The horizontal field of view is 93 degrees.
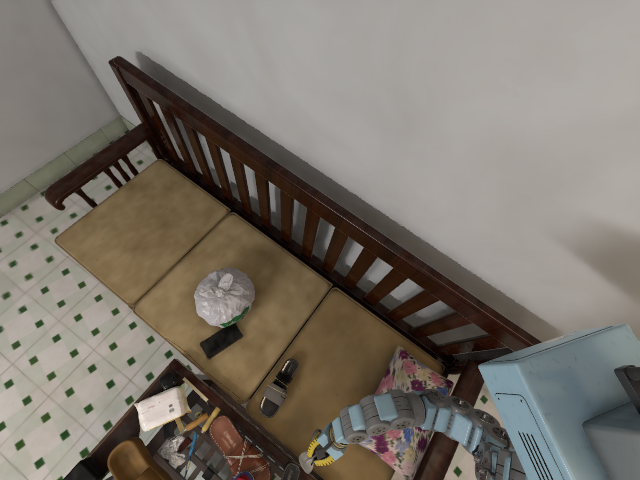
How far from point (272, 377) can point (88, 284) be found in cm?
119.1

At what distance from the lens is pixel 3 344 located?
4.922 ft

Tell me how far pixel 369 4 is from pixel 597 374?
2.329 feet

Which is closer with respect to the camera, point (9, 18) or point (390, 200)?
point (390, 200)

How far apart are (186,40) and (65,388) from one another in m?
1.630

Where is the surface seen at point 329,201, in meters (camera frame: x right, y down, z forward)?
(0.031, -0.127, 1.010)

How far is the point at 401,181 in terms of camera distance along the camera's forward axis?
0.885 metres

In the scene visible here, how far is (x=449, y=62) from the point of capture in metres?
0.575

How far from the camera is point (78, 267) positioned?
1690 mm

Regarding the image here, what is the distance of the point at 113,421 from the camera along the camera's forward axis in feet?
4.667

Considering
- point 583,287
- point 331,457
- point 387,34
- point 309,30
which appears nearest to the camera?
point 387,34

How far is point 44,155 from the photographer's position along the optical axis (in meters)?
1.759

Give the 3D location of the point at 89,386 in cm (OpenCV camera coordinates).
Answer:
(-110.8, 70.4, 146.8)

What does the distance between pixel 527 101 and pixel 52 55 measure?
2069 millimetres

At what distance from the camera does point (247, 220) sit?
1.579 metres

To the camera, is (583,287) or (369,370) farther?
(369,370)

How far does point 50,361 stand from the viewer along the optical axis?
1493 millimetres

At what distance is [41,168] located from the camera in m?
1.780

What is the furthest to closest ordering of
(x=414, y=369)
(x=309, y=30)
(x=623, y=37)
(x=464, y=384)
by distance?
(x=414, y=369) → (x=464, y=384) → (x=309, y=30) → (x=623, y=37)

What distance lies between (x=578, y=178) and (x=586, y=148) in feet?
0.221

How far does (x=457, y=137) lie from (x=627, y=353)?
0.476 m

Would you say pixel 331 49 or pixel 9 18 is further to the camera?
pixel 9 18

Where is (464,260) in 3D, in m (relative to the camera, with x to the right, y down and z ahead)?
(0.461, 0.065, 0.976)
